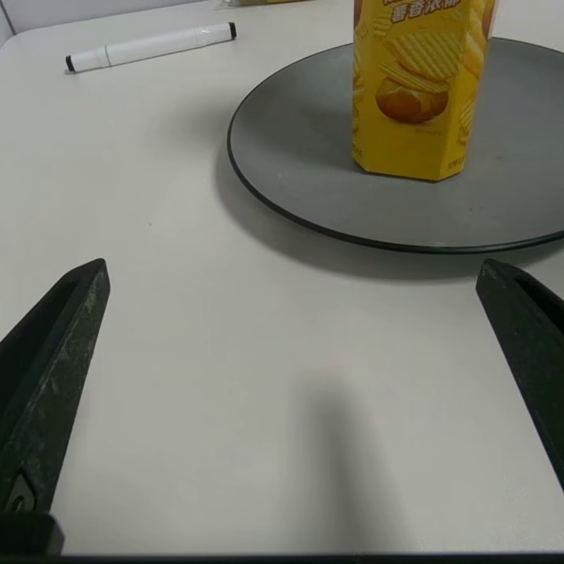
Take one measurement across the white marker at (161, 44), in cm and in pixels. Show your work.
True span ≈ 15.6 cm
Opposite edges: (66, 65), (235, 29)
Span in pixels = √((235 − 66)² + (65 − 29)²) = 173 px
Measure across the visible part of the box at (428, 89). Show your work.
True span ≈ 5.7 cm
Opposite edges: (352, 87), (478, 91)
Span in pixels = √((478 − 352)² + (91 − 87)²) = 126 px
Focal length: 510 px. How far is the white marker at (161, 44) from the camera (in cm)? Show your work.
Distance = focal length × true span ÷ span in pixels = 510 × 15.6 ÷ 173 = 46.0 cm
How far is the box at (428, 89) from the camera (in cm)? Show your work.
Distance = focal length × true span ÷ span in pixels = 510 × 5.7 ÷ 126 = 23.1 cm
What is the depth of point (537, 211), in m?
0.24
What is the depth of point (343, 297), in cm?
23.2
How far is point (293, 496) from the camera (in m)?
0.17
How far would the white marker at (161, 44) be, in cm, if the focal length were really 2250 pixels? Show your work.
Distance = focal length × true span ÷ span in pixels = 2250 × 15.6 ÷ 173 = 202.9 cm
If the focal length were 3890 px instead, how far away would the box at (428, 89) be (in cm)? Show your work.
Distance = focal length × true span ÷ span in pixels = 3890 × 5.7 ÷ 126 = 176.0 cm
